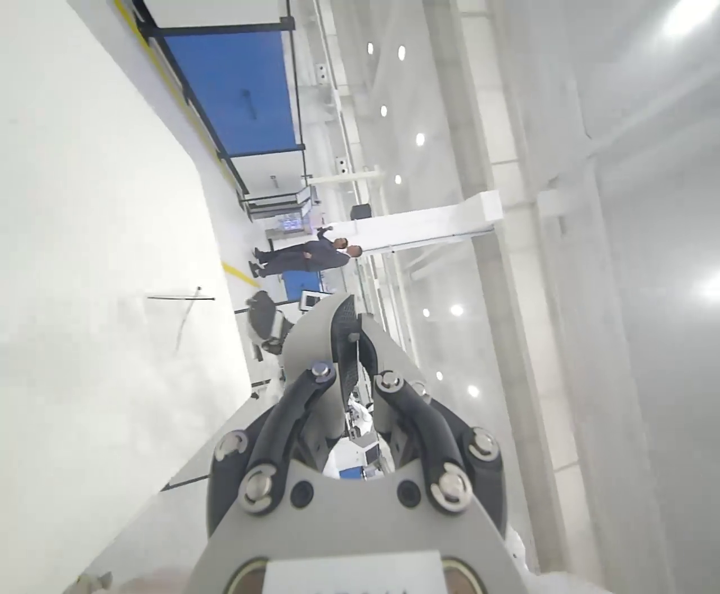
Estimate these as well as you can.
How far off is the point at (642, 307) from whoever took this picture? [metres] 1.95 meters.
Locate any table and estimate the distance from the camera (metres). (84, 225), 0.26 meters
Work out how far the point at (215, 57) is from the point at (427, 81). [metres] 2.52 meters.
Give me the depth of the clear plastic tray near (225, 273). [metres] No clear plastic tray visible.
